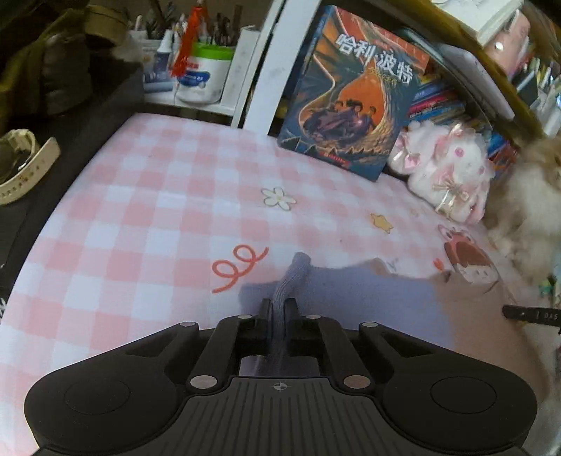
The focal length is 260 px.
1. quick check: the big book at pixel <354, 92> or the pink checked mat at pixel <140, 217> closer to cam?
pink checked mat
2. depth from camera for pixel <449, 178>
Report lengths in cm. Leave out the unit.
39.2
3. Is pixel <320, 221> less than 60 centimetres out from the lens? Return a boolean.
true
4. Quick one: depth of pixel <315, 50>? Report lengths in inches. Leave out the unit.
11.2
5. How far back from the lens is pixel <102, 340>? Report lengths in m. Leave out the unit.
0.123
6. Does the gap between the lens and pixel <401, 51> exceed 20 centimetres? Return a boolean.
true
